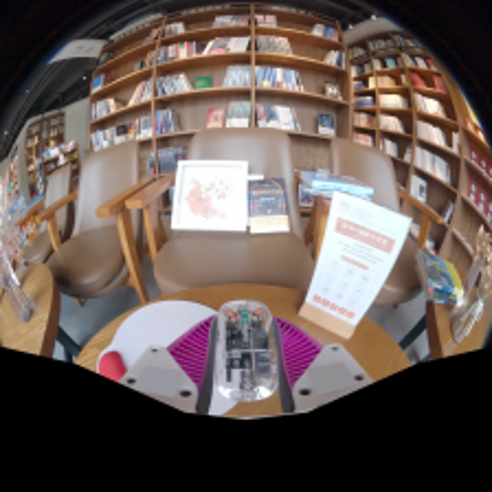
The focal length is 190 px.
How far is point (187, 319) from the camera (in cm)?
30.1
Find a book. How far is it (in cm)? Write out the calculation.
Location: (266, 198)
Edges: (249, 205), (286, 205)
Size in pixels = 286 - 249 = 37 px
Physical size ≈ 14.8 cm
Distance = focal length × physical size / size in pixels = 190 × 14.8 / 37 = 76.0 cm
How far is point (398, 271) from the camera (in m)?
0.54
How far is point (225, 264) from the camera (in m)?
0.58
